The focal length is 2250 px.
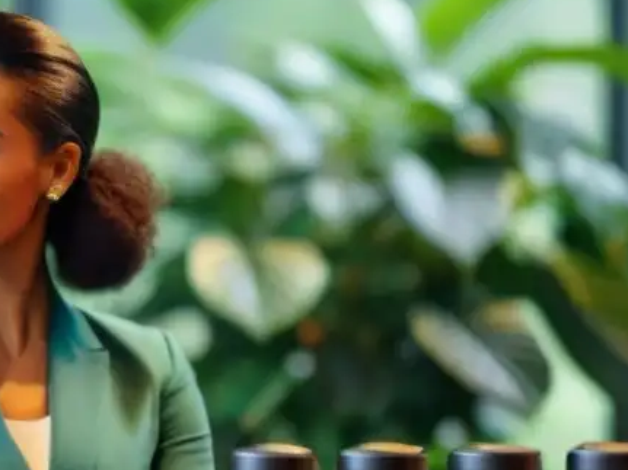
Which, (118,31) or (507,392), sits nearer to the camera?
(507,392)

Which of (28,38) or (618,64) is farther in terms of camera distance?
(618,64)

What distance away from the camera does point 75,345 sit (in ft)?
9.00

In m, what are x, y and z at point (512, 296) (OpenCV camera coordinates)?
(0.48, 0.15, 5.46)

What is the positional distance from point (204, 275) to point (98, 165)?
8.18ft

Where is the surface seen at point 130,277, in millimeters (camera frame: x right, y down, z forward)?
(-234, 54, 2864)

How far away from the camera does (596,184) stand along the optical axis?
18.3 ft

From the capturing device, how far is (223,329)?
5.56 metres

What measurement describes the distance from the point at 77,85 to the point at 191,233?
120 inches

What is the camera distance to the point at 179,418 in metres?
2.80

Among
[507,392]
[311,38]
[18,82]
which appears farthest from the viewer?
[311,38]

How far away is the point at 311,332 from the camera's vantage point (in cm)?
553

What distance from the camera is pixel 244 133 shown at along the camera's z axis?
19.0ft

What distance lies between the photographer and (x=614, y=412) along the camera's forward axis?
6143 mm

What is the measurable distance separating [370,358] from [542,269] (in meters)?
0.47

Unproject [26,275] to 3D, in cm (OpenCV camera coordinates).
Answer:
(-35, 5, 276)

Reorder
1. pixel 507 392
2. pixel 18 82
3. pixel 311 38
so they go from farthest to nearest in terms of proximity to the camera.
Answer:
pixel 311 38, pixel 507 392, pixel 18 82

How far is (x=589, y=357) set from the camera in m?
5.53

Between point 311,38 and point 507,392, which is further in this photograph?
point 311,38

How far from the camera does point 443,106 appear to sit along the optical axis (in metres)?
5.55

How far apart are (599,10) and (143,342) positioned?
146 inches

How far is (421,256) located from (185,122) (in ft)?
3.36

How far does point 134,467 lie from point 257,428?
9.13 feet
